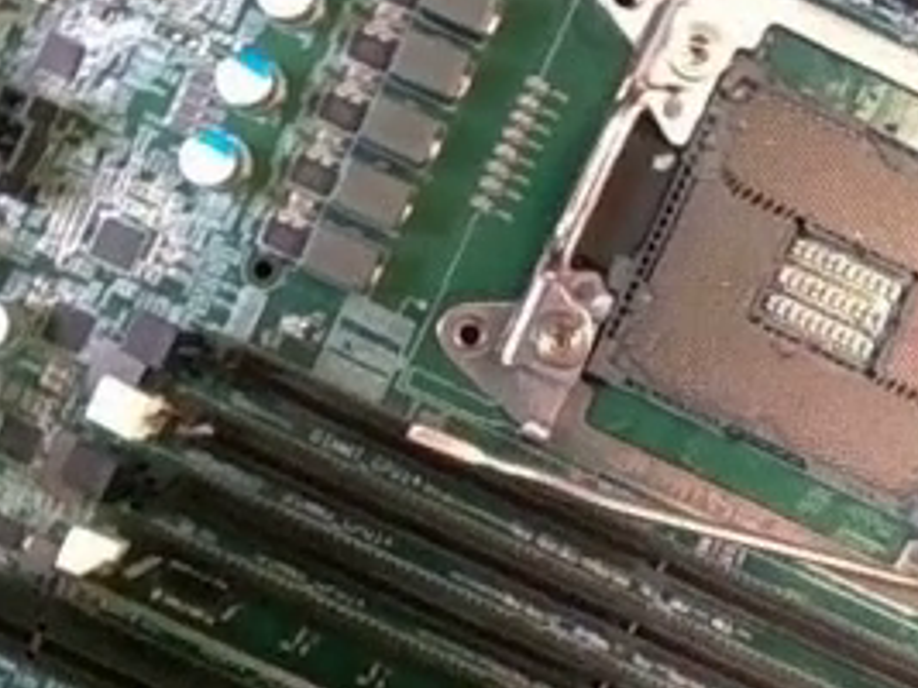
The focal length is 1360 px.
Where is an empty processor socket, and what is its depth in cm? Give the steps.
Pixel: (826, 276)
Endpoints: (757, 433), (901, 144)
Span in pixels = sqrt((901 - 757)^2 + (433 - 144)^2) = 323 px
True span: about 4.8 cm
Distance = focal length * true span / span in pixels = 1360 * 4.8 / 323 = 20.2 cm
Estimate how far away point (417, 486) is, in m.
0.205
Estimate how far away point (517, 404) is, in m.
0.204
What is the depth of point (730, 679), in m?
0.204
